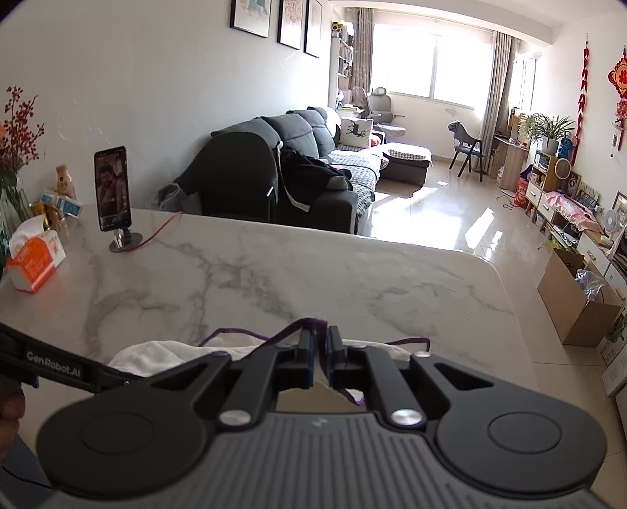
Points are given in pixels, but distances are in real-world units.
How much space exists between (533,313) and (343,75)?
3.98m

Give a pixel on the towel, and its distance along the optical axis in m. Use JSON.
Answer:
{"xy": [173, 352], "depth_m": 0.243}

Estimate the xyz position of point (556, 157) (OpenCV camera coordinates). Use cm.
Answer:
(253.1, -113.7, 226.4)

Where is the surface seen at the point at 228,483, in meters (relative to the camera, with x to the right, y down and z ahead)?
(-0.016, 0.037, 0.036)

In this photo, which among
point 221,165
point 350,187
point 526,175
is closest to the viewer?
point 221,165

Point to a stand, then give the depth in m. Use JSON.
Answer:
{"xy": [122, 242], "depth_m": 0.494}

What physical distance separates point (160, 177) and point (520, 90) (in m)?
5.05

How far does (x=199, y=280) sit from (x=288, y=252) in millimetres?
164

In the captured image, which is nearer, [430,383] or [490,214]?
[430,383]

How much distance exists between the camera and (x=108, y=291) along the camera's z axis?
15.54 inches

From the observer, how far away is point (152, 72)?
84.7 centimetres

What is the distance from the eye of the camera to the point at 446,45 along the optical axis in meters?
3.38

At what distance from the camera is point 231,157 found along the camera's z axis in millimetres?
1153

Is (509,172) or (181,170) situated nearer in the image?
(181,170)

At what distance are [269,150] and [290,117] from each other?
3.779ft

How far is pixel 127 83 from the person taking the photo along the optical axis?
0.75 m

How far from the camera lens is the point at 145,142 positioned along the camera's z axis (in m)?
0.96

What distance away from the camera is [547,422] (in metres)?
0.04

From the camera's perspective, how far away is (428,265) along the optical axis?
19.55 inches

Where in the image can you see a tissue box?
(35, 260)
